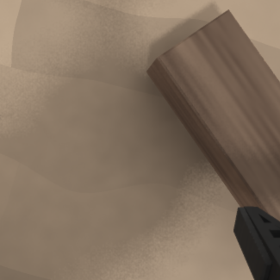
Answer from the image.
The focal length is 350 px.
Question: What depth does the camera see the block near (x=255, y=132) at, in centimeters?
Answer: It's about 13.9 cm away.

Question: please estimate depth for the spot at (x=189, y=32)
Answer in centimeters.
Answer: Close to 16.1 cm.

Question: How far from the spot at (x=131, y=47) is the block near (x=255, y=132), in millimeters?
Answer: Close to 64 mm.

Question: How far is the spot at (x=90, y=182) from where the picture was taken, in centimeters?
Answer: Approximately 15.1 cm.

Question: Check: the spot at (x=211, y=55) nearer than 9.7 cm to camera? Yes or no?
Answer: no

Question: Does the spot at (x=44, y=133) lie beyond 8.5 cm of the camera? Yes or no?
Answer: yes

